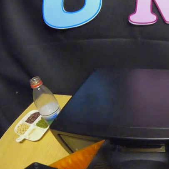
Measured from the camera, the toaster oven at pixel <152, 106> is 17.2 centimeters away.
The camera is separated from the spot at <145, 58> by 54.9 centimeters.
Along the camera's viewing axis, the spot at <138, 65> is 57.7 centimeters out.
